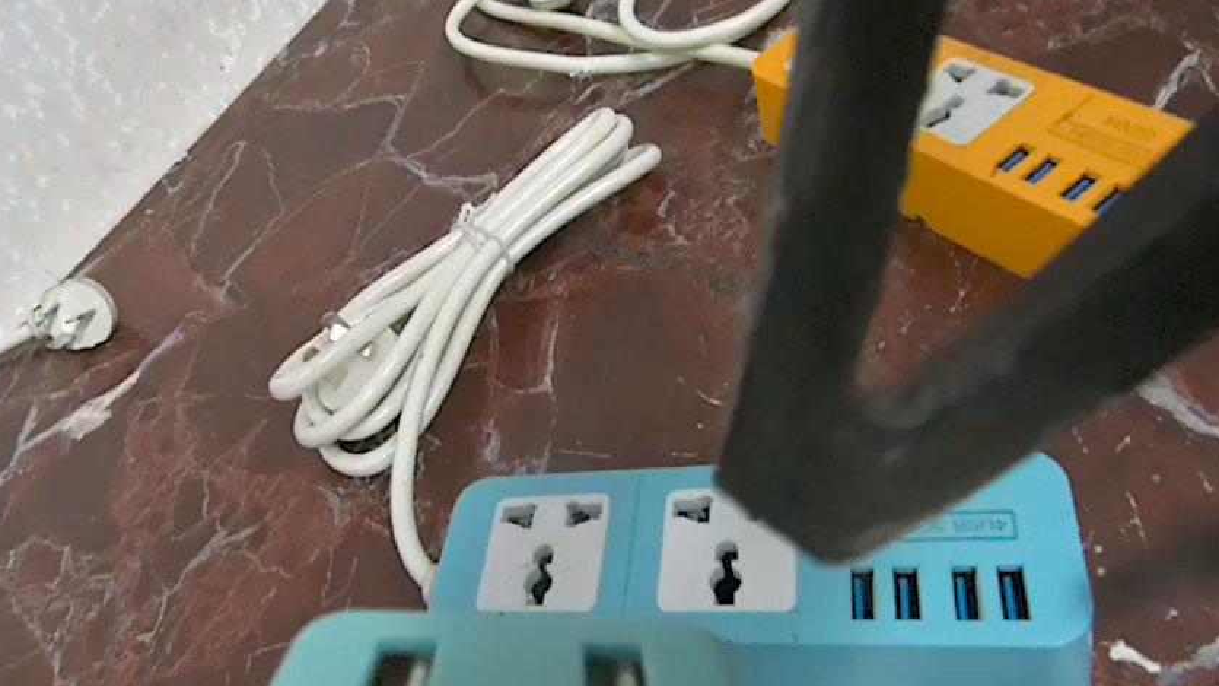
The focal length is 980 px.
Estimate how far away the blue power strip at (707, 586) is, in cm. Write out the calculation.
Physical size ~ 15.7 cm
Edge pixels: (435, 586), (1088, 586)
Size in the image = 1088 - 435 = 653 px
Depth = focal length * physical size / size in the image = 980 * 15.7 / 653 = 23.6 cm
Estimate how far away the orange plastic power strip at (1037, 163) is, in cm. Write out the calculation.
Physical size ~ 6.0 cm
Edge pixels: (1003, 265), (1066, 79)
Size in the image = sqrt((1066 - 1003)**2 + (265 - 79)**2) = 196 px
Depth = focal length * physical size / size in the image = 980 * 6.0 / 196 = 30.0 cm
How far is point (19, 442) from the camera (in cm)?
44.1
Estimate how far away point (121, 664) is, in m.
0.335
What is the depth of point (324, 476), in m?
0.361
